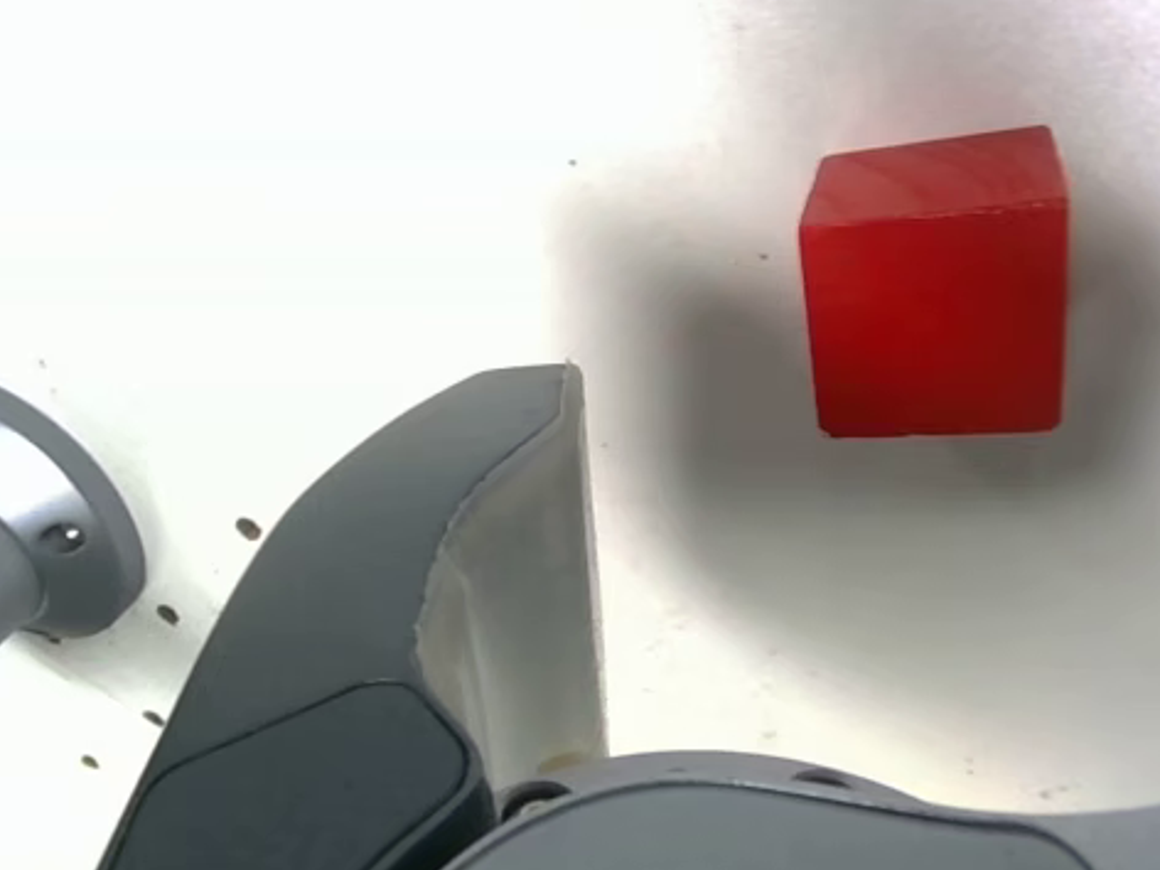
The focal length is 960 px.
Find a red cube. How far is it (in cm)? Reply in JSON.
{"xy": [932, 242], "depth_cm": 14.9}
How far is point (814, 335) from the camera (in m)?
0.162
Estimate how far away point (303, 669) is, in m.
0.078
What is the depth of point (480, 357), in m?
0.235
